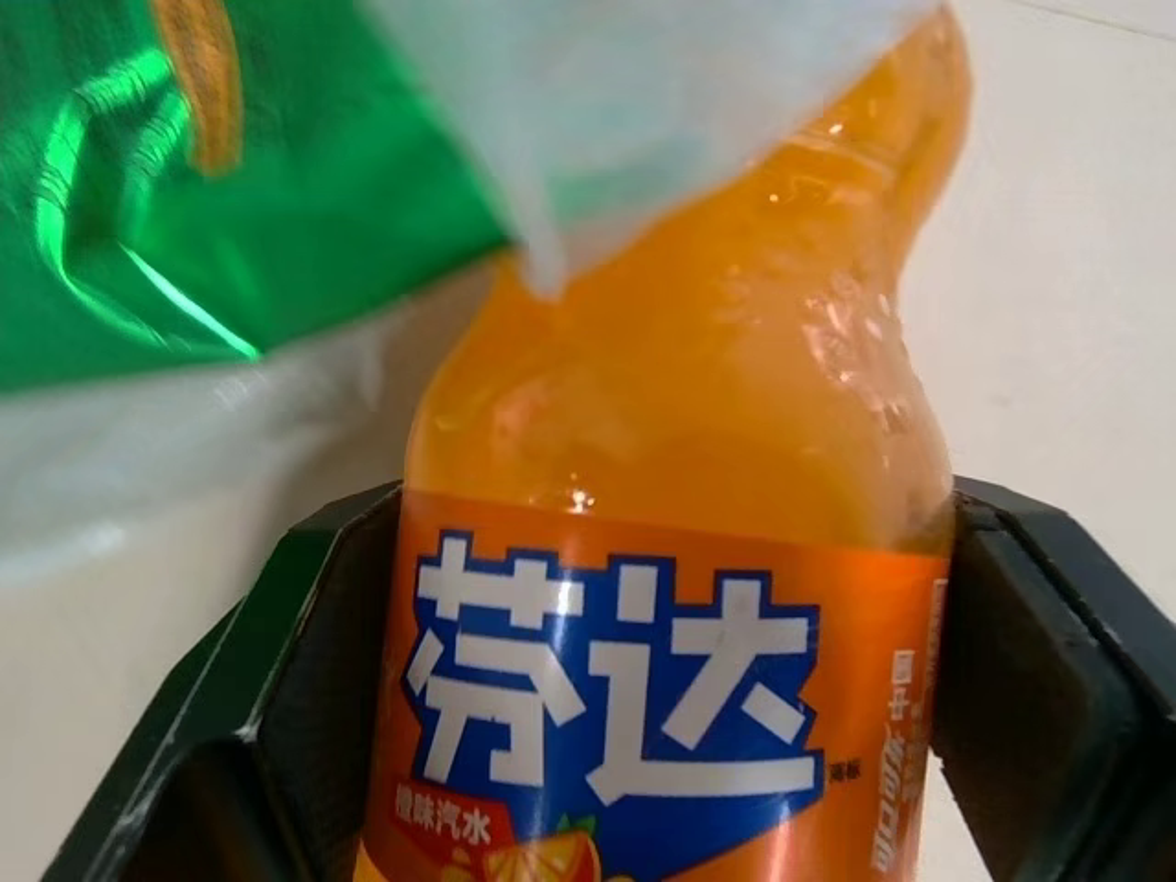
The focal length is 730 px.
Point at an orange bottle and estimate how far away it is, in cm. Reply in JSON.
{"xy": [671, 559], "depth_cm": 6.4}
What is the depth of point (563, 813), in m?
0.062
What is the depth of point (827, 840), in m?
0.065
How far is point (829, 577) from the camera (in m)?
0.065
